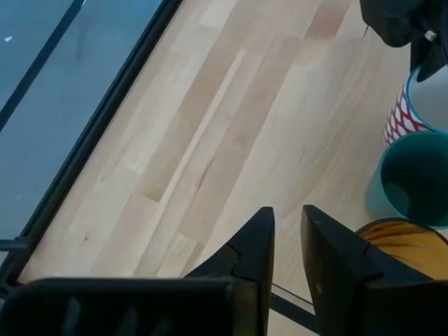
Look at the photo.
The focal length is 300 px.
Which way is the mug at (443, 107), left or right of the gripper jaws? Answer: right
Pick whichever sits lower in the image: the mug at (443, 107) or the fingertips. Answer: the fingertips
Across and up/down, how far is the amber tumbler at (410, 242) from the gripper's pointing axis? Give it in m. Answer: right by 0.112 m / down by 0.080 m
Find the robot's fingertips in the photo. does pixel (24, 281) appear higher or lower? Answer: lower
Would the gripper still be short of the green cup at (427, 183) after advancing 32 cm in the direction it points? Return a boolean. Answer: false
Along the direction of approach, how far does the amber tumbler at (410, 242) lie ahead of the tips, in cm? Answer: 11.0 cm
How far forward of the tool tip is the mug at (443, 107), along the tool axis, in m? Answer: 0.215 m
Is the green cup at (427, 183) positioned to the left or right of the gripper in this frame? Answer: right
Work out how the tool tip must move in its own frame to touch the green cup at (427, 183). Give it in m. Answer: right by 0.177 m / down by 0.070 m / forward by 0.210 m
